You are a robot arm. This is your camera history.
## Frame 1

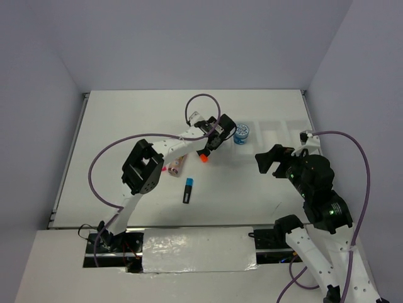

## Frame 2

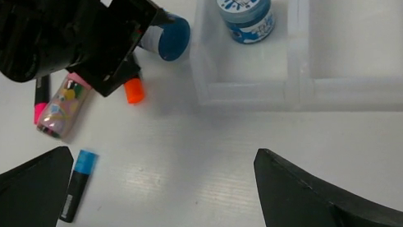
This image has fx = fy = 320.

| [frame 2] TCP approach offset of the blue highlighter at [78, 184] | 14.0 cm. |
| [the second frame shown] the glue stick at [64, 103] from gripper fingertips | 38.2 cm. |
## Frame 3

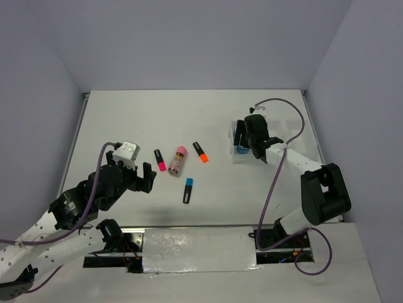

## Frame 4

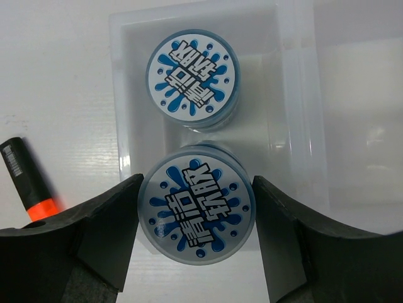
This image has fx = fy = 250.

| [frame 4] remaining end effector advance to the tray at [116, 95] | 5.3 cm. |
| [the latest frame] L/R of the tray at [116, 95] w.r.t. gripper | Left. |
